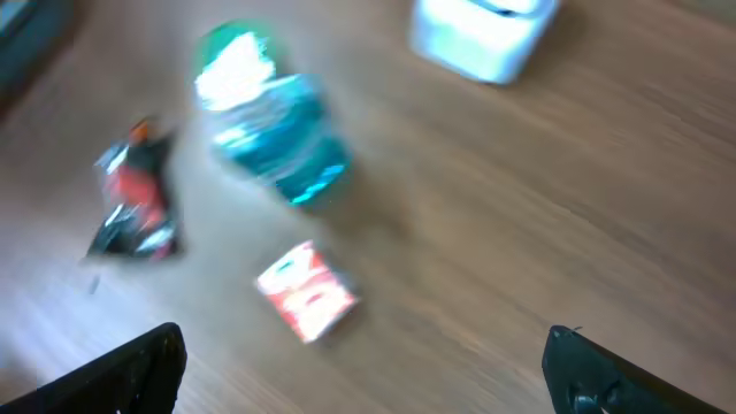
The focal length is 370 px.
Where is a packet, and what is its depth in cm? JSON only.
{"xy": [305, 292], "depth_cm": 31.5}
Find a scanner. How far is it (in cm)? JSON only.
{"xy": [483, 29], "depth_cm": 31.2}
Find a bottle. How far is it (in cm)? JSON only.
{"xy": [282, 138], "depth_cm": 23.8}
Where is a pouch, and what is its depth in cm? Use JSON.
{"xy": [136, 200], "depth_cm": 35.5}
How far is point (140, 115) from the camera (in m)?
0.401
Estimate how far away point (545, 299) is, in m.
0.322
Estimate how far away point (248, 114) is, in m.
0.225
